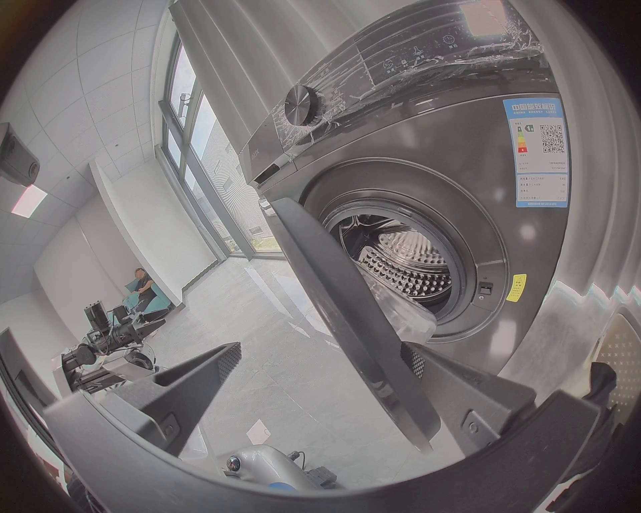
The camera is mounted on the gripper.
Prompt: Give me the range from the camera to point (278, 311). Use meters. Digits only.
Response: 1.21

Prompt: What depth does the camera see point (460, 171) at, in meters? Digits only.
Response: 0.14

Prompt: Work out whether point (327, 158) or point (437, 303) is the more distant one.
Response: point (437, 303)

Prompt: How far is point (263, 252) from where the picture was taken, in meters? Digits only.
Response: 2.52

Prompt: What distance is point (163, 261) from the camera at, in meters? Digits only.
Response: 2.58

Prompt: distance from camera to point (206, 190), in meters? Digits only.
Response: 2.13

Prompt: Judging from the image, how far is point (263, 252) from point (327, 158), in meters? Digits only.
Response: 2.44

